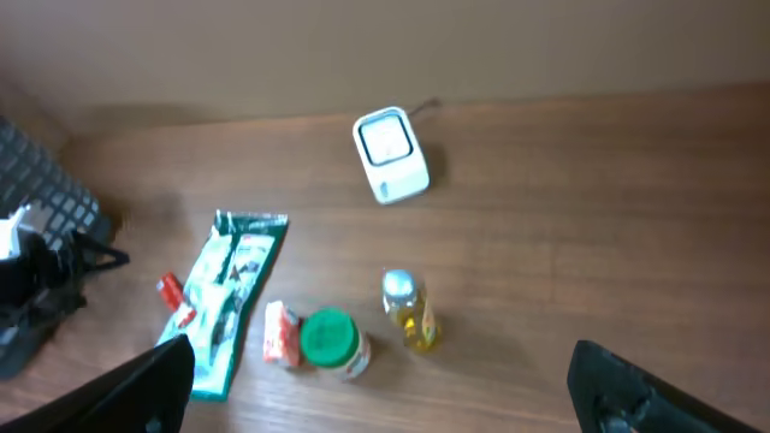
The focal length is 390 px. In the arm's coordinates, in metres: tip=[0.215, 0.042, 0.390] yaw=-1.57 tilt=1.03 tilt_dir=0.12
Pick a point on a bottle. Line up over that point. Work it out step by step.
Bottle: pixel (404, 295)
Going straight down, the gripper lands: below the image
Error right in the image: about -0.030 m
Error up in the image: about 0.122 m
Image right, in the arm's axes = (cos(yaw), sin(yaw)) = (cos(-1.57), sin(-1.57)) = (0.001, -1.000)
Image up, in the arm's axes = (-sin(yaw), cos(yaw)) = (1.000, 0.001)
Move = error right * image right + error up * image up = -0.030 * (0.001, -1.000) + 0.122 * (1.000, 0.001) = (0.122, 0.030) m
Goal = tip + move = (0.215, 0.042) + (0.122, 0.030) = (0.337, 0.072) m
Distance to move = sqrt(0.122^2 + 0.030^2) = 0.126 m
Lined up before the move (within 0.02 m)? 0.126 >= 0.02, so no
